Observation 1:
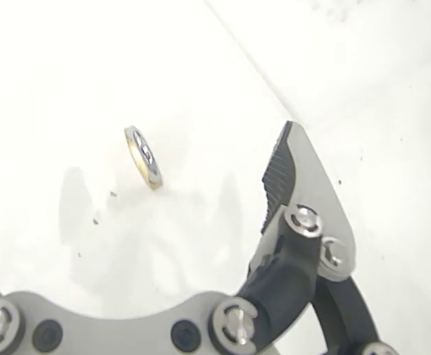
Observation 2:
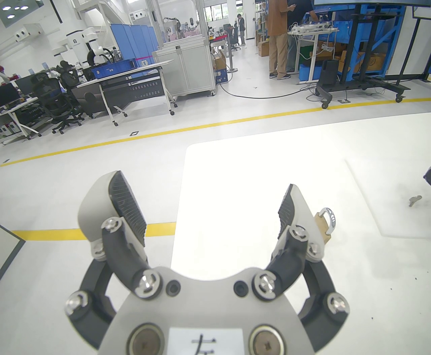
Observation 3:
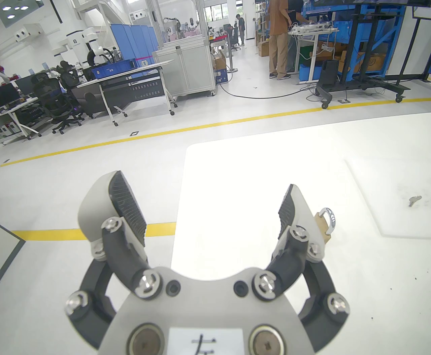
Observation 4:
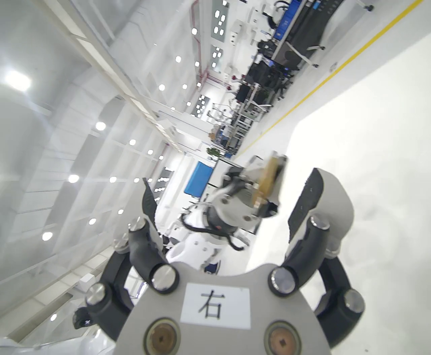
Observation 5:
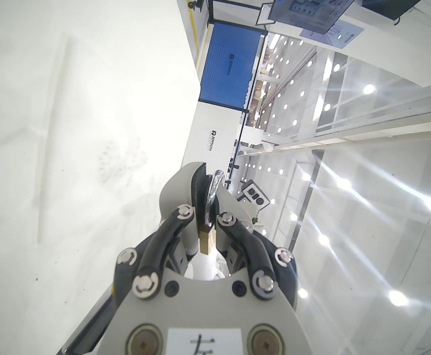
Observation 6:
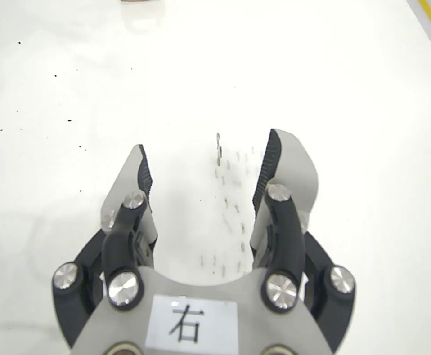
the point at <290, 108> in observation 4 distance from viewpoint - 314.3 centimetres
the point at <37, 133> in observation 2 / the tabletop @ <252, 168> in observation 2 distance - 524.7 centimetres
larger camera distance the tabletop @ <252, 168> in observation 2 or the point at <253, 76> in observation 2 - the point at <253, 76> in observation 2
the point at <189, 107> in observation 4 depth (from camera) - 700.8 centimetres
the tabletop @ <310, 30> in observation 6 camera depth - 21.2 centimetres
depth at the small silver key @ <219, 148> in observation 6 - 18.4 centimetres
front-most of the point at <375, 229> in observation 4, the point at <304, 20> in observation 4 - the point at <375, 229> in observation 4
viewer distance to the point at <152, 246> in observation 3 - 110.8 centimetres
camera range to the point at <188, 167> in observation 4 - 664.2 centimetres
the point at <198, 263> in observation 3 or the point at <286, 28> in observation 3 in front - the point at <198, 263> in observation 3
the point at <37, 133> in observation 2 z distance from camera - 347.5 centimetres
